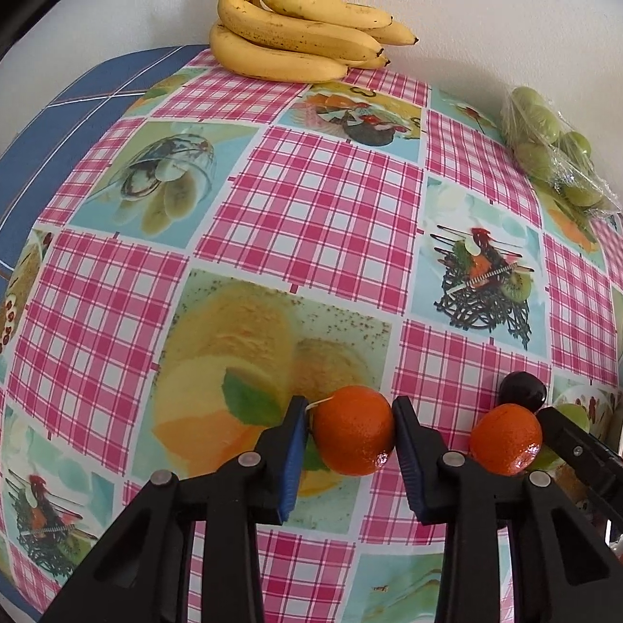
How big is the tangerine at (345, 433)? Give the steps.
Actual size ≈ 3.2 cm
Edge pixels: (315, 444), (393, 418)
Apparent size = √((393 − 315)² + (444 − 418)²) = 82 px
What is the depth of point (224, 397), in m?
0.13
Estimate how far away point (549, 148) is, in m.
0.19
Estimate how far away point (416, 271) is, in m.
0.17
